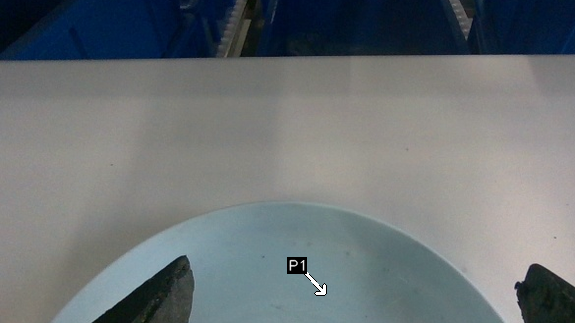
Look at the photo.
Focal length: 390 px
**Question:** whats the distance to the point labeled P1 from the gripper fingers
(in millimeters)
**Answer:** 63 mm.

